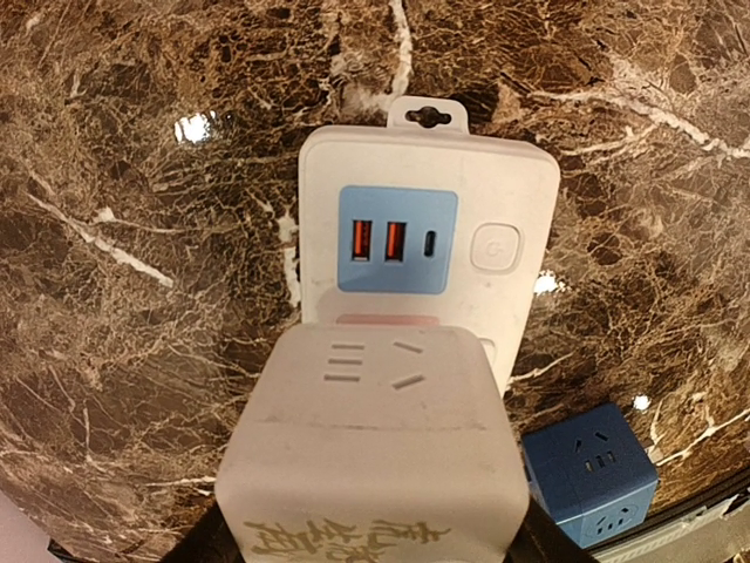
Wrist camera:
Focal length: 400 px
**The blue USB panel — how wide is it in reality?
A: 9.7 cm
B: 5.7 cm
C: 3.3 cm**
C: 3.3 cm

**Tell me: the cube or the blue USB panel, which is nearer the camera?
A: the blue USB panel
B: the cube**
B: the cube

